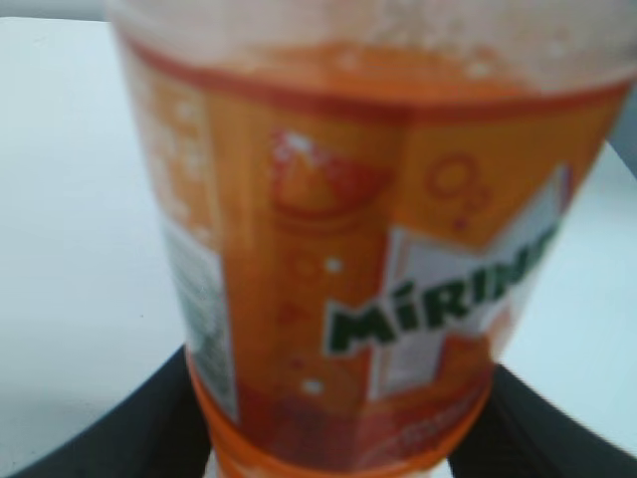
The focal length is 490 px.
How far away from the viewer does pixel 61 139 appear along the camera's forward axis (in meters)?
0.315

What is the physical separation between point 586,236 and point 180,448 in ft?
0.823

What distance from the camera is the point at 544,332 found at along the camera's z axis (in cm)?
22.0

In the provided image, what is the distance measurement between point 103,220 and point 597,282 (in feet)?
0.834

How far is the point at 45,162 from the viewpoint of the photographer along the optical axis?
29.6 cm

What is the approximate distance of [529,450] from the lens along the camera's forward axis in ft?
0.239

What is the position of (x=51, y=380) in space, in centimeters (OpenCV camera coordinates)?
(-10.3, 6.1, 19.1)

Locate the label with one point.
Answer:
(378,259)

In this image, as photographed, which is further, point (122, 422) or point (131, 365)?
point (131, 365)

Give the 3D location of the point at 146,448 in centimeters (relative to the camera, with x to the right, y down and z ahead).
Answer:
(-2.5, 3.3, 7.3)

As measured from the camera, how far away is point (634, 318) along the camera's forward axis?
229 millimetres

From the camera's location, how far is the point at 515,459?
77 mm

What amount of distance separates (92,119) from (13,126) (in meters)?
0.048

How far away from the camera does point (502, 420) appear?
3.24 inches

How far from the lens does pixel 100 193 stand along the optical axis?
27.7 centimetres

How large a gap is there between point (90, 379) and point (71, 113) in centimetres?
21.7

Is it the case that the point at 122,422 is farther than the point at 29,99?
No

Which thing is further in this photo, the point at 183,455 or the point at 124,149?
the point at 124,149
